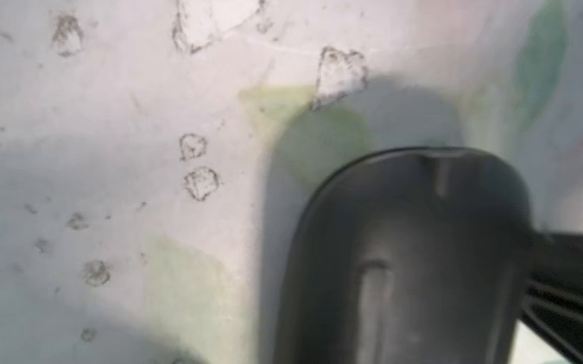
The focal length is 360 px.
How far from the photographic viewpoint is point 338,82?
0.308 feet

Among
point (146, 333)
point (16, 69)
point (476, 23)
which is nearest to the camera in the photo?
point (16, 69)

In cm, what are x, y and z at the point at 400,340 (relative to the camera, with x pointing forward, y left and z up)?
(8.7, -2.2, -3.2)

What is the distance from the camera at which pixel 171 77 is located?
75mm

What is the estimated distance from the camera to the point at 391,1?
96 millimetres

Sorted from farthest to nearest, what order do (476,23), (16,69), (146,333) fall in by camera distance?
(476,23) → (146,333) → (16,69)

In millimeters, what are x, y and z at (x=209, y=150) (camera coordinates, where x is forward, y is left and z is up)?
(82, 19, 7)

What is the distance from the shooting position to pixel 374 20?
95 mm

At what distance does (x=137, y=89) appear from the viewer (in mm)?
72

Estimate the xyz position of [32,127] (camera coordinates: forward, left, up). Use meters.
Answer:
(0.064, 0.052, 0.010)

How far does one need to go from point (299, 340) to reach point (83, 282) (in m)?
0.052

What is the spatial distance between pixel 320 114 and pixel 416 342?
2.06 inches

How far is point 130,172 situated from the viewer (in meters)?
0.075

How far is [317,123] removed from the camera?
93mm

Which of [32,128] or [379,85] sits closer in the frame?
[32,128]

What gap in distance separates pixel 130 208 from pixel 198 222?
1.6cm

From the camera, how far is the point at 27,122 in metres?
0.064

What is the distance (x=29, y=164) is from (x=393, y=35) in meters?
0.089

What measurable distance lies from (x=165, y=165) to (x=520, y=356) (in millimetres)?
137

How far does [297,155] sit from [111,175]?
1.76 inches

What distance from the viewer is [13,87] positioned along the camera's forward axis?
61 millimetres

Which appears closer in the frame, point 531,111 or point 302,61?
point 302,61

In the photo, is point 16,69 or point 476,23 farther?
point 476,23
